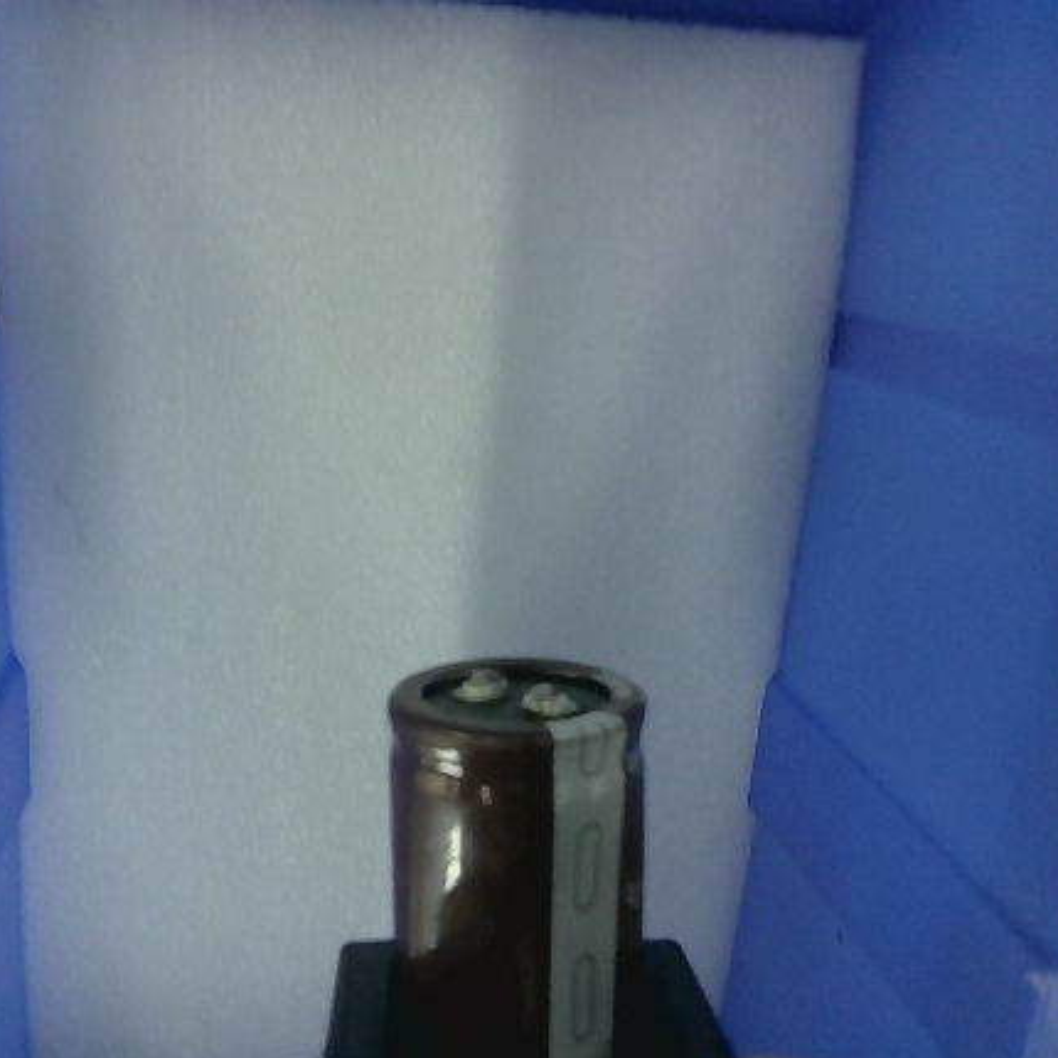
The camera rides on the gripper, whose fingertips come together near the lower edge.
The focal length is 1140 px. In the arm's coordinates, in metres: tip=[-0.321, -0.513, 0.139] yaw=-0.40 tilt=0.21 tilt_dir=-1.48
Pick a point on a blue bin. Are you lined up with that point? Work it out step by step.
Blue bin: pixel (985, 712)
Spot straight below the gripper: (510, 1010)
Gap right in the picture ≈ 0.083 m
Gap up in the picture ≈ 0.030 m
Picture right, in the arm's axes = (cos(yaw), sin(yaw)) = (cos(-0.40), sin(-0.40)) = (0.921, -0.389)
Picture up, in the arm's axes = (-sin(yaw), cos(yaw)) = (0.389, 0.921)
Move = gap right · picture right + gap up · picture up = 0.083 · (0.921, -0.389) + 0.030 · (0.389, 0.921) = (0.088, -0.005) m
Goal = tip + move = (-0.321, -0.513) + (0.088, -0.005) = (-0.233, -0.518) m
Distance to move = √(0.088² + (-0.005)²) = 0.088 m
Lined up (within 0.02 m)? 0.088 ≥ 0.02, so no
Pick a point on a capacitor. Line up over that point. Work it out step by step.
Capacitor: pixel (513, 751)
Spot straight below the gripper: (510, 1010)
Gap right in the picture ≈ -0.004 m
Gap up in the picture ≈ 0.047 m
Picture right, in the arm's axes = (cos(yaw), sin(yaw)) = (cos(-0.40), sin(-0.40)) = (0.921, -0.389)
Picture up, in the arm's axes = (-sin(yaw), cos(yaw)) = (0.389, 0.921)
Move = gap right · picture right + gap up · picture up = -0.004 · (0.921, -0.389) + 0.047 · (0.389, 0.921) = (0.015, 0.045) m
Goal = tip + move = (-0.321, -0.513) + (0.015, 0.045) = (-0.306, -0.468) m
Distance to move = √(0.015² + 0.045²) = 0.047 m
Already lined up (within 0.02 m)? 0.047 ≥ 0.02, so no
